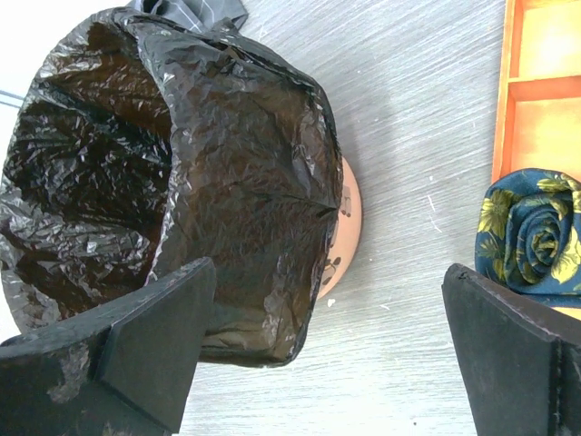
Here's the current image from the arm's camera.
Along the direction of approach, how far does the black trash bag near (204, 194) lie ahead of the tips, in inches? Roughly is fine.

~3 inches

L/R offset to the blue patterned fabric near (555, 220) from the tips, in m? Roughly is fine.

0.16 meters right

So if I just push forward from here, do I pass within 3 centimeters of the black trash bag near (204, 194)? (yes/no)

no

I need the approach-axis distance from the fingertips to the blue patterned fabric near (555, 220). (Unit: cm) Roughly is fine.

~10 centimeters

